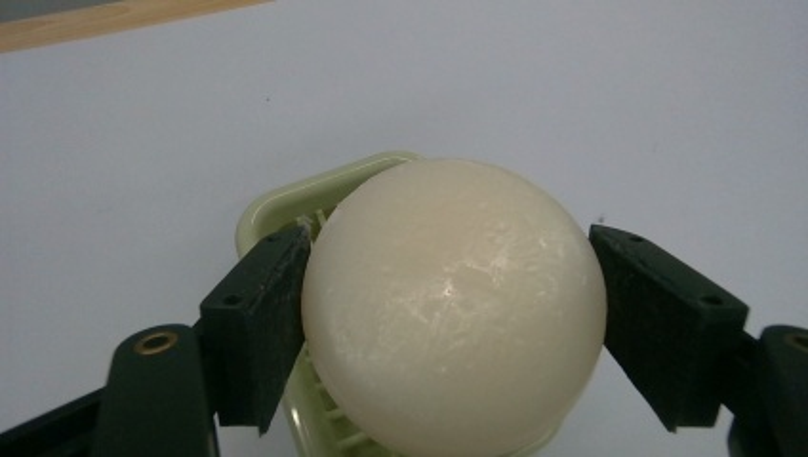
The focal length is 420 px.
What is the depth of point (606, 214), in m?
0.200
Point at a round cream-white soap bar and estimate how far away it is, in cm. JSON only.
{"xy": [456, 292], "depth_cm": 7.4}
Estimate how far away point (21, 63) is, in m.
0.238
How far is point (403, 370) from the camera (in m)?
0.071
